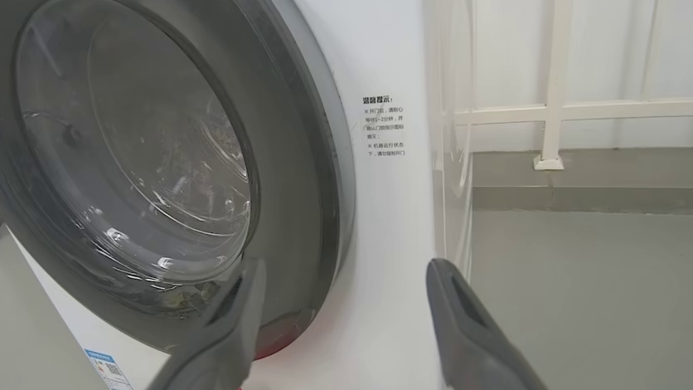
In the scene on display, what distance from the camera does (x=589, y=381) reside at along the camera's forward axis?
1.916 feet

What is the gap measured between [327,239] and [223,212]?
7.03 inches

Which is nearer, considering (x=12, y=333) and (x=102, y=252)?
(x=102, y=252)

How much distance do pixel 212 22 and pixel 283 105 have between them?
71 mm

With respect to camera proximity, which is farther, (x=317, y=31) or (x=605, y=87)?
(x=605, y=87)

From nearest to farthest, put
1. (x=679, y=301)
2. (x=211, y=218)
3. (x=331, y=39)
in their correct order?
(x=331, y=39), (x=211, y=218), (x=679, y=301)

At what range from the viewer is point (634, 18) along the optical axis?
901mm

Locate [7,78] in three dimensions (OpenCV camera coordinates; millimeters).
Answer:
(-341, -117, 392)

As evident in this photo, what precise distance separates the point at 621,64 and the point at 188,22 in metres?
1.02

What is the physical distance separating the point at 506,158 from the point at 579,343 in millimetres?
577

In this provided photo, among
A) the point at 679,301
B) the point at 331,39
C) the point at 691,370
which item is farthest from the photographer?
the point at 679,301

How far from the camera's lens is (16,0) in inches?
13.23

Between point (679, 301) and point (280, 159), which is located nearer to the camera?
point (280, 159)

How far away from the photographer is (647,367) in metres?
0.59

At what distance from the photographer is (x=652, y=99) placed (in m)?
0.97

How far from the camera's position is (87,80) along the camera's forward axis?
41.4 cm

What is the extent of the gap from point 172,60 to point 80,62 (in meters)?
0.12

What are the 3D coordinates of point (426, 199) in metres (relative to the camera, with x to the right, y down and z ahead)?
(0.061, 0.004, 0.313)

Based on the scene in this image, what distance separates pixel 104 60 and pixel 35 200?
19.1 cm

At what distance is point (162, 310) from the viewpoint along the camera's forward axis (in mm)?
439

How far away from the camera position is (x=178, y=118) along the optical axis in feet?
1.32

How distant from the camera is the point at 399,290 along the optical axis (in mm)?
358

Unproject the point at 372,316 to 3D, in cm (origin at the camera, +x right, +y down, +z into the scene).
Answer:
(2.4, 11.5, 38.1)
